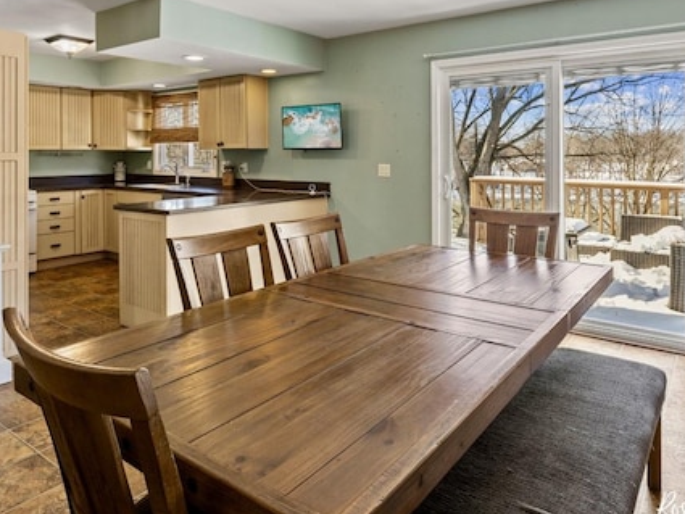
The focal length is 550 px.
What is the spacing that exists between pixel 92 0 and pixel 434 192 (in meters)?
2.94

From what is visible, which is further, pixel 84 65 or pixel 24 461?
pixel 84 65

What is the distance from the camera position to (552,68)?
3.91 metres

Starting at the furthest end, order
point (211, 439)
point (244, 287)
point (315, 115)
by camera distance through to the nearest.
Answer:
point (315, 115) → point (244, 287) → point (211, 439)

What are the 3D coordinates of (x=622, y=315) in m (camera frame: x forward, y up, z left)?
(4.02, -0.40, -1.99)

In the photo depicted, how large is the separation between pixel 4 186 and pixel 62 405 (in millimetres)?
2881

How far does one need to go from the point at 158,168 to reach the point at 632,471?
6.77 m

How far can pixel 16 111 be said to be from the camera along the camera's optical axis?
3242 mm

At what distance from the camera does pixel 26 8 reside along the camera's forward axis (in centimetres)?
389

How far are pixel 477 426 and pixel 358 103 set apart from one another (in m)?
4.12

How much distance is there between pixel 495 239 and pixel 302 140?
8.73ft

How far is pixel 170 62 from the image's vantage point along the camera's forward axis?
4.57 meters

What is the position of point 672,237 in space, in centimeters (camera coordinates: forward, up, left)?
(376, 14, -220)

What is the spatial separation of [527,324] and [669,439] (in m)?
1.45

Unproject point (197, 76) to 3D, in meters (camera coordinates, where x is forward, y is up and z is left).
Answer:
(5.48, 1.86, 1.50)

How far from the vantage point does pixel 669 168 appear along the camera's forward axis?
3661mm

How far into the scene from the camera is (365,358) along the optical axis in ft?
4.50

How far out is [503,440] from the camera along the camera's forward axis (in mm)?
1522

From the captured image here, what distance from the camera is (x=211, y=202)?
4.50 m

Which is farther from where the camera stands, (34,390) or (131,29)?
(131,29)

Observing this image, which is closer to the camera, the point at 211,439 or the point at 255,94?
the point at 211,439

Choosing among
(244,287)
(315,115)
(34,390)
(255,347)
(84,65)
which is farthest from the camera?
(84,65)

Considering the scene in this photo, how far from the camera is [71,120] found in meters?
6.46
